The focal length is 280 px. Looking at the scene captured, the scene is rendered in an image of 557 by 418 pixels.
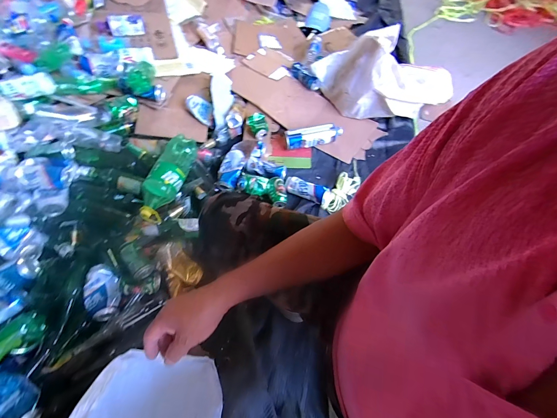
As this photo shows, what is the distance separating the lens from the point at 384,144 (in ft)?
3.97

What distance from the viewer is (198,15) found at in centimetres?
142.0

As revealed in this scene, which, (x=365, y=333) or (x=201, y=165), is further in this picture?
(x=201, y=165)

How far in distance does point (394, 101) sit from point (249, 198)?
93.1cm

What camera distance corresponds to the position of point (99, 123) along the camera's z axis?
3.309 ft

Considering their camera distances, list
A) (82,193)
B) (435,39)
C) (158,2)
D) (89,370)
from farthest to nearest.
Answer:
(435,39) → (158,2) → (82,193) → (89,370)

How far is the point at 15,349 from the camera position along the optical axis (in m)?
0.75

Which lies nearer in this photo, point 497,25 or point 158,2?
point 158,2

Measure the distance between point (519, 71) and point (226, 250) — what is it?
0.42m

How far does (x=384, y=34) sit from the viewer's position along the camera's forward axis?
1.20m

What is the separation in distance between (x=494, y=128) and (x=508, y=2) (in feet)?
7.58

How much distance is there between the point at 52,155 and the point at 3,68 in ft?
1.07

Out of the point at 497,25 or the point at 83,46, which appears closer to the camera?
the point at 83,46

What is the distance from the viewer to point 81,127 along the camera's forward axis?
0.95m

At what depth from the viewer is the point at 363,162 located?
1172 millimetres

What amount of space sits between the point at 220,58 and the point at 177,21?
0.954 feet

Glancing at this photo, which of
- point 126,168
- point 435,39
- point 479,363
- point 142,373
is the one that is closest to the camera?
point 479,363

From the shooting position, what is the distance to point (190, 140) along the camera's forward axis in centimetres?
101.1

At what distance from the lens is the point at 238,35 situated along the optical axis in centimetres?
143.2

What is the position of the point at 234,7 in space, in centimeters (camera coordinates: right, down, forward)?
(-23.2, -106.2, 147.7)

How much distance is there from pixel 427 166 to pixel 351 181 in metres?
0.82

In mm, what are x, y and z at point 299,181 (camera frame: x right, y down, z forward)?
(79, -103, 1046)

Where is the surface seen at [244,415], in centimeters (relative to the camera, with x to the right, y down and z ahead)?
(-8.7, 51.9, 70.6)
